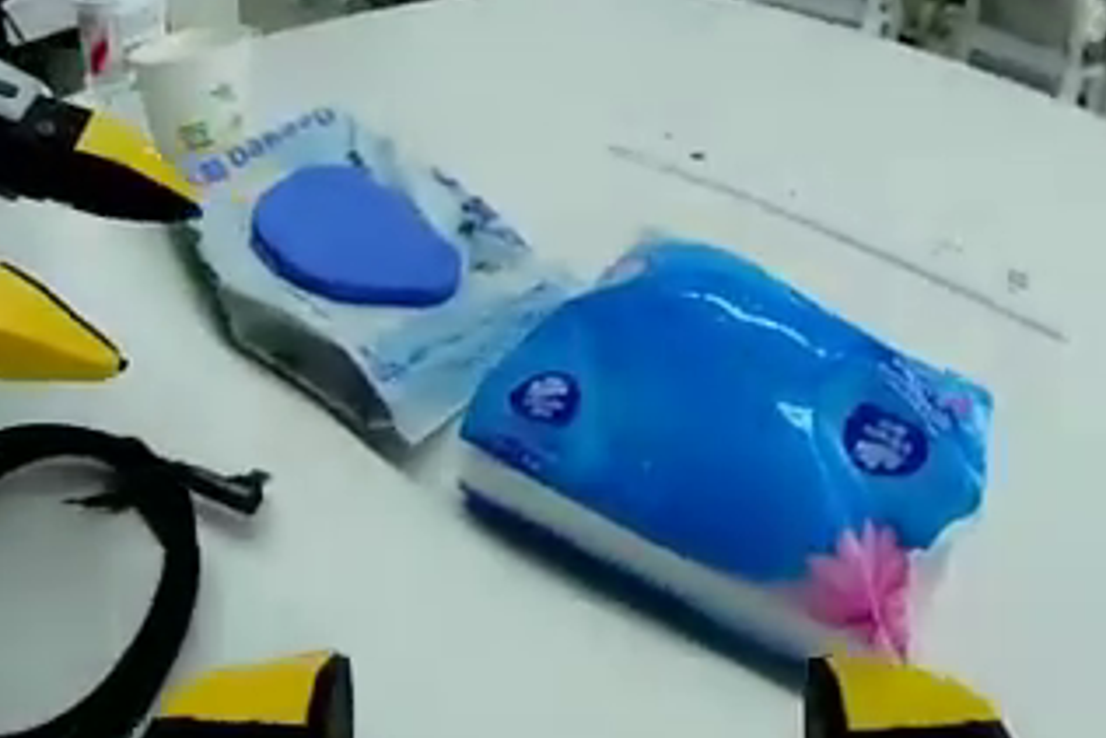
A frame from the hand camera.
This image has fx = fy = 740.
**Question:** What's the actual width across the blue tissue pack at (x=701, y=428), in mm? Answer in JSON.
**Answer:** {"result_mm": 80}

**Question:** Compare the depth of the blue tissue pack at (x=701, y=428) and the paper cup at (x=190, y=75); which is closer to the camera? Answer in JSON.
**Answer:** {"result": "blue tissue pack"}

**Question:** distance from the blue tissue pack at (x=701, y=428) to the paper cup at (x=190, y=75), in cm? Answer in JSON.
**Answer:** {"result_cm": 31.3}

